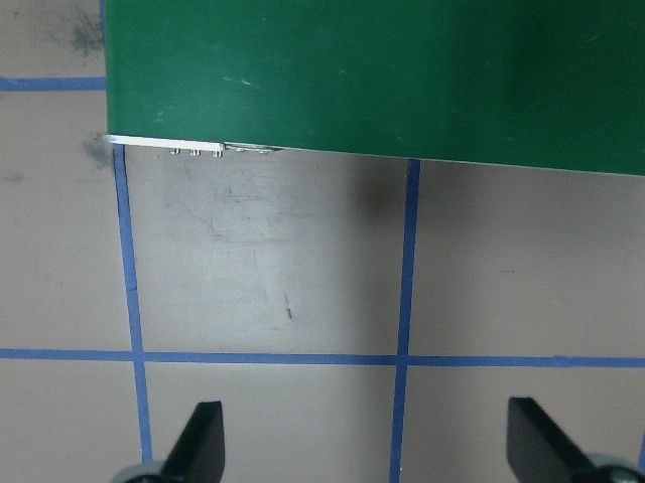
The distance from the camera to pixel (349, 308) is 41.4 cm.
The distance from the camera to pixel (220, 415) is 14.1 cm.
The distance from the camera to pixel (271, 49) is 29.6 cm.
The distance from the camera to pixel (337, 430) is 44.5 cm.
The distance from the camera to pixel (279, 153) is 38.1 cm.
